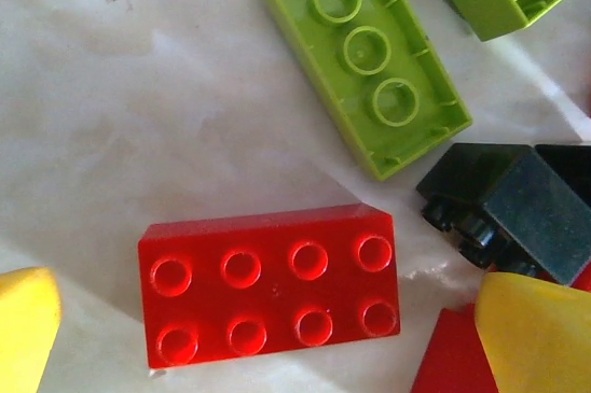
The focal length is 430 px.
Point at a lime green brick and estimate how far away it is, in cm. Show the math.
Pixel: (344, 16)
Edge pixels: (312, 80), (417, 22)
Size in the image = √((417 - 312)² + (80 - 22)²) = 120 px
Actual size ≈ 3.2 cm
Depth = focal length · actual size / size in the image = 430 · 3.2 / 120 = 11.5 cm
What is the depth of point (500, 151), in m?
0.104
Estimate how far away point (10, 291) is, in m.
0.078
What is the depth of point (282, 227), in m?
0.102
